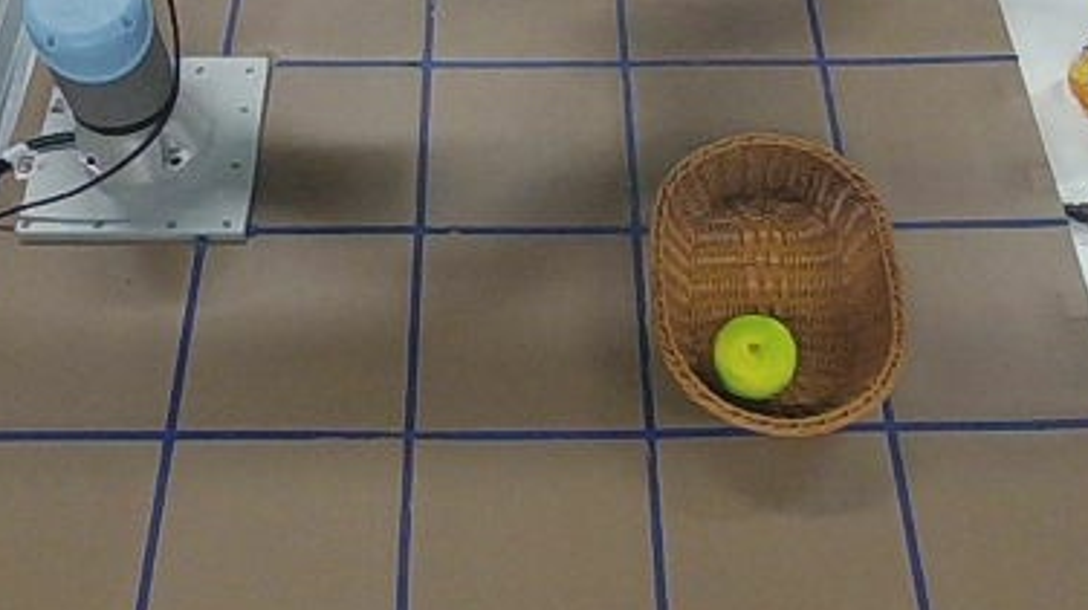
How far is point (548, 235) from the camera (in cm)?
117.9
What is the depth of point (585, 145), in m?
1.237
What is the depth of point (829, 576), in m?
0.992
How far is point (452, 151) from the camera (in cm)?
123.4
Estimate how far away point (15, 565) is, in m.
1.000
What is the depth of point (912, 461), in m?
1.043
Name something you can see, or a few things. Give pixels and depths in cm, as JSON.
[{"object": "green apple", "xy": [756, 357], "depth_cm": 100.8}]
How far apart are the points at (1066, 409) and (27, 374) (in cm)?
105.2
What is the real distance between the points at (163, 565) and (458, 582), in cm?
27.8
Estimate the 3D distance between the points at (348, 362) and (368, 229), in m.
0.162
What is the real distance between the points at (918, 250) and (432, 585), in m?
0.626
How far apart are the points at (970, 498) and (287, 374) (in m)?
0.685
